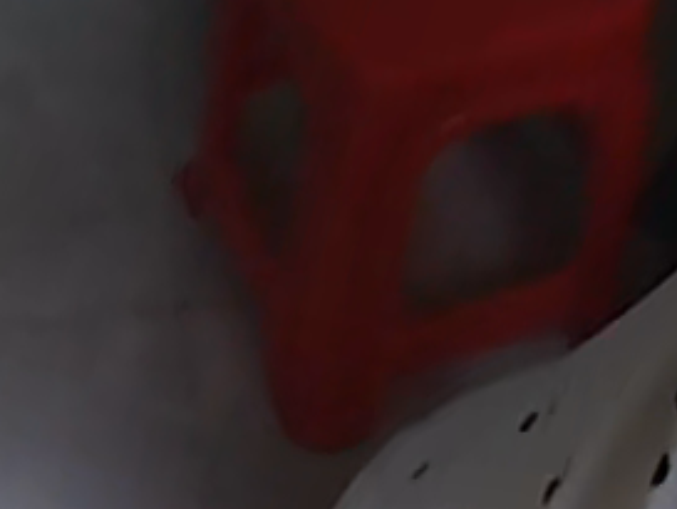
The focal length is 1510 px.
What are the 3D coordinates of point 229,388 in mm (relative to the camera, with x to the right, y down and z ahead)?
(-116, 142, 1618)

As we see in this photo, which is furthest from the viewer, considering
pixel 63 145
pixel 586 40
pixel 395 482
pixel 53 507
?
pixel 63 145

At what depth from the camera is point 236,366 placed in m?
1.631

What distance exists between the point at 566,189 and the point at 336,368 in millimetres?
296

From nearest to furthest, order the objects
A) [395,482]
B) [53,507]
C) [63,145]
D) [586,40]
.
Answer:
1. [395,482]
2. [586,40]
3. [53,507]
4. [63,145]

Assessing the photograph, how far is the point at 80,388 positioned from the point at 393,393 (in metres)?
0.320

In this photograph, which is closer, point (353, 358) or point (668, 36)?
point (668, 36)

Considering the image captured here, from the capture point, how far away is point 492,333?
1532mm

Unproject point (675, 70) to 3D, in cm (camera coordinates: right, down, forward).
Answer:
(31.3, -17.0, 139.5)

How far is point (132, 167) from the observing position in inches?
70.28

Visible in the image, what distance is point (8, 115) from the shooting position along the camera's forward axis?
173.5 centimetres

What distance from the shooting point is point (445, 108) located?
1.279m

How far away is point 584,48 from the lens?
1.296 metres

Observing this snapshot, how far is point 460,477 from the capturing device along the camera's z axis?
30.2 cm

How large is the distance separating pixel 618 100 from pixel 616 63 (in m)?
0.048

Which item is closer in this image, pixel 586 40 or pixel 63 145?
pixel 586 40

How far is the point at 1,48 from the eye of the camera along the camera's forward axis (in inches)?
67.53

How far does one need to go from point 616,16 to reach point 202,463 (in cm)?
62.3

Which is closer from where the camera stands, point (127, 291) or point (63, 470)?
point (63, 470)

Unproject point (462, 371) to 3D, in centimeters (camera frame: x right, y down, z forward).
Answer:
(12.8, 12.0, 156.3)

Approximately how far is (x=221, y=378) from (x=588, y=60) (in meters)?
0.548

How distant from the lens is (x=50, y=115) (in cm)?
174.2

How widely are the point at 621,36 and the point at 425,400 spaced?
0.434 metres
